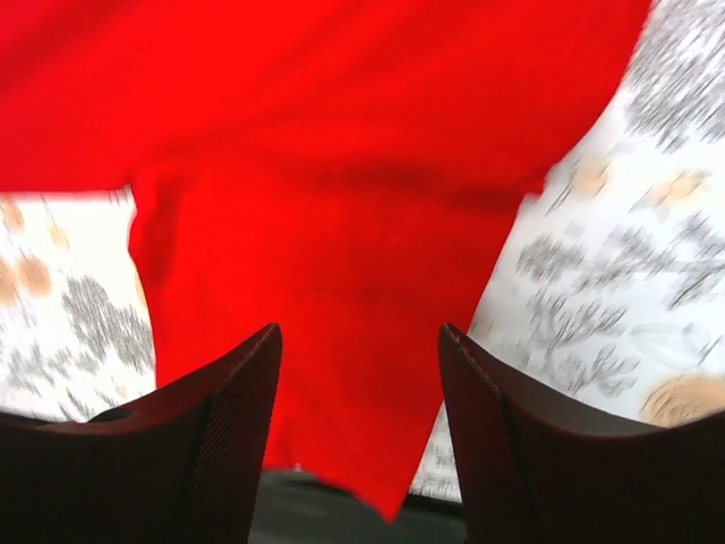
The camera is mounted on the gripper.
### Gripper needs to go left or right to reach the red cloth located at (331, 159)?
Left

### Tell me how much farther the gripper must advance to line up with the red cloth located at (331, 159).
7 cm

